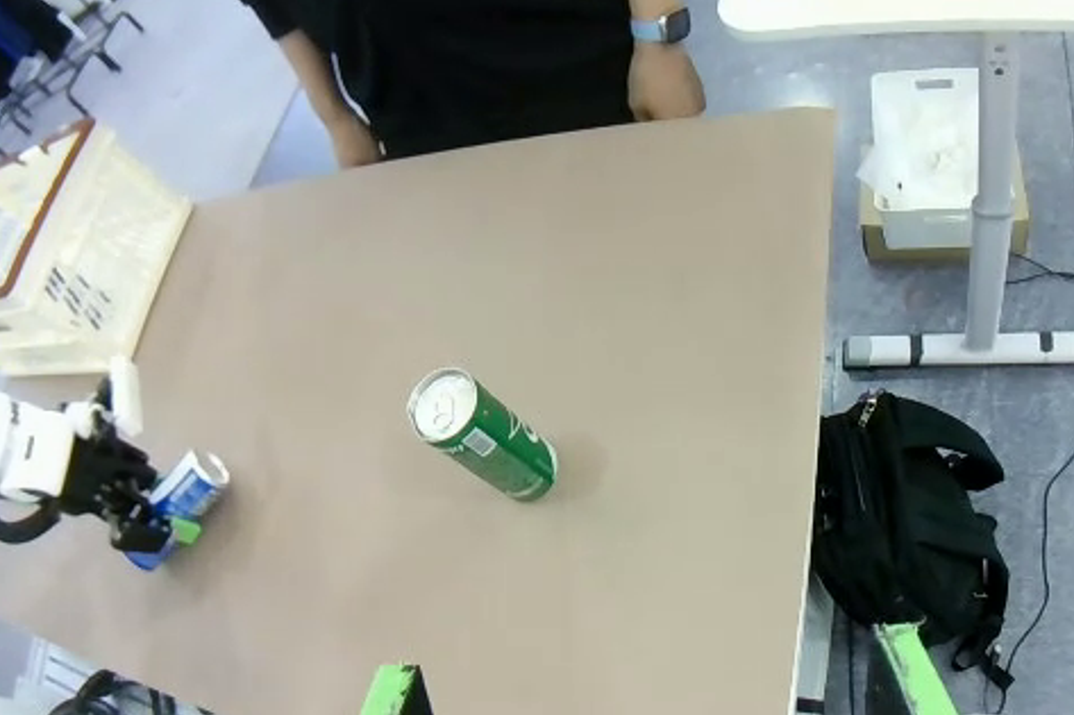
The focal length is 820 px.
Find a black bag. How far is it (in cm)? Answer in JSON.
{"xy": [904, 523], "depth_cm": 104.4}
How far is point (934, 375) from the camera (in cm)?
151.1
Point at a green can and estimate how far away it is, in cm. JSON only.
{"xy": [484, 439], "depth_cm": 52.7}
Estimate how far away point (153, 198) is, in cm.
90.3
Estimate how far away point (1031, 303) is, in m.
1.51
